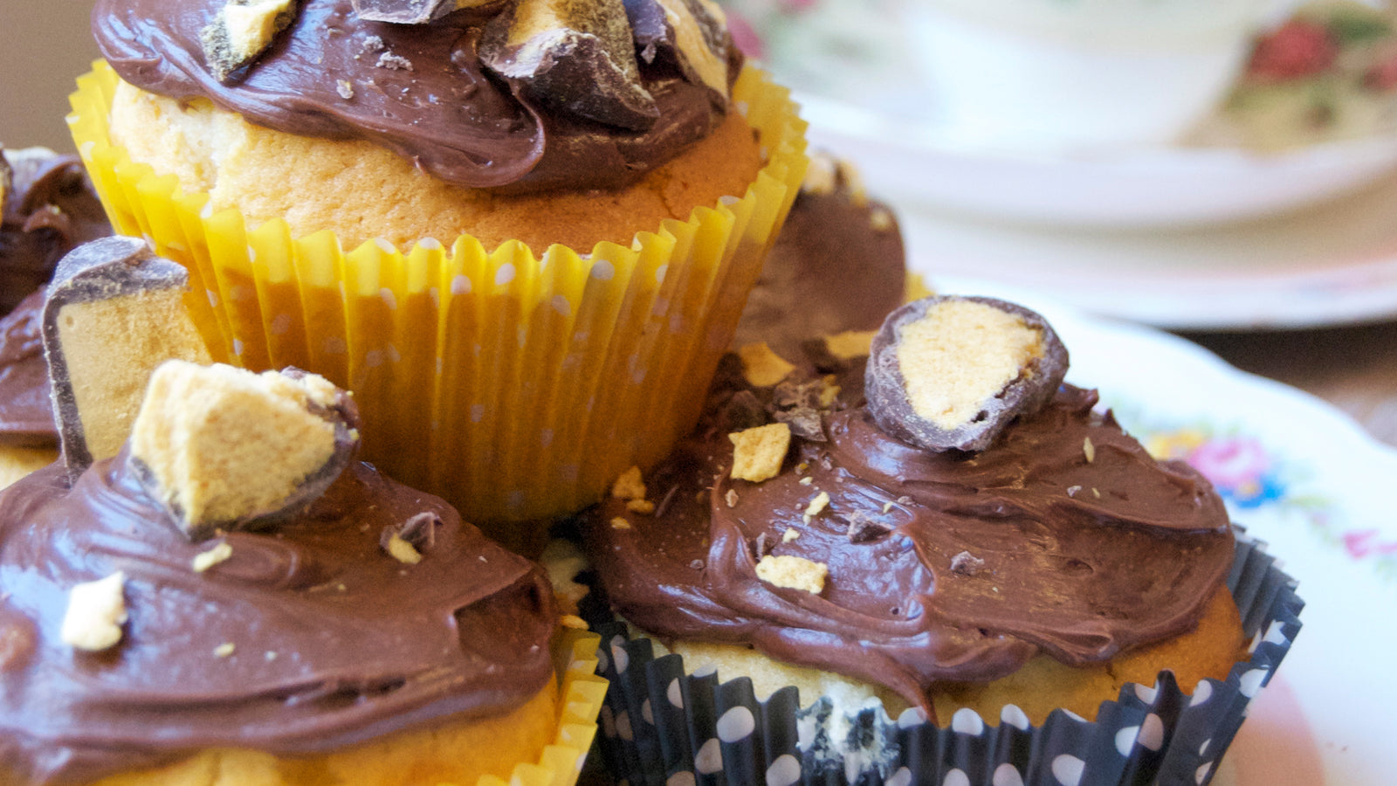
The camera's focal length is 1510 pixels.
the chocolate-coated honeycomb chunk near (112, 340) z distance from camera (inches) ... 5
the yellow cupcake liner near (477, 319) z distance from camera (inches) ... 6
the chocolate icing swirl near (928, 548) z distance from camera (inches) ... 6
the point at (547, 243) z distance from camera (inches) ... 6
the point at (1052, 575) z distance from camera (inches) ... 6
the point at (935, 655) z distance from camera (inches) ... 5
